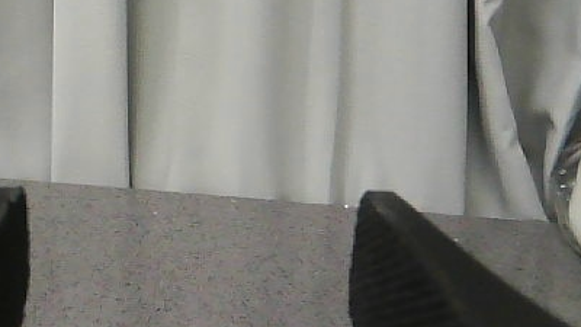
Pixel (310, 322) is 0 millimetres above the countertop.
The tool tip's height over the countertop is 340 millimetres.
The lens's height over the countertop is 406 millimetres.
